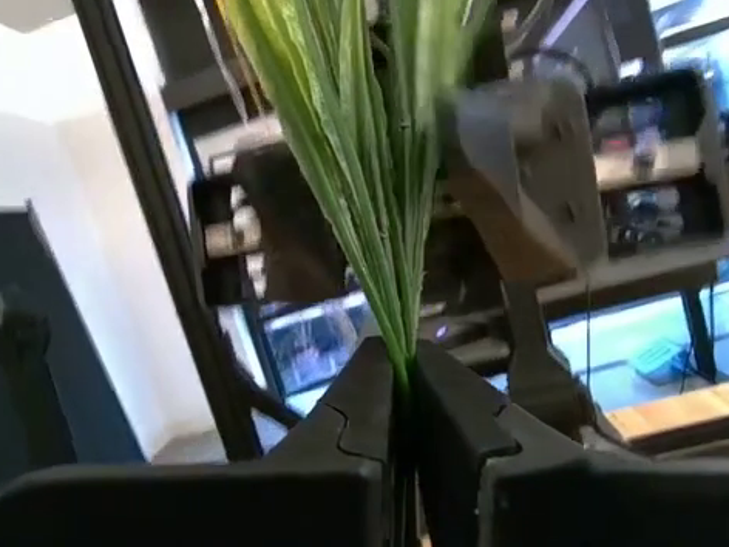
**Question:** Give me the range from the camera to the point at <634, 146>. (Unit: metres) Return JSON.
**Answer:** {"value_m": 0.16}

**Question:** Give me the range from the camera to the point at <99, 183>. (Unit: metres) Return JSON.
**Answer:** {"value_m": 3.06}

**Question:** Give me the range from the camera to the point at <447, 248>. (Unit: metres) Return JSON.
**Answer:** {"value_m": 0.17}

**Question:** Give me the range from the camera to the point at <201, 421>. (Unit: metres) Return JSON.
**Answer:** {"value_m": 3.31}

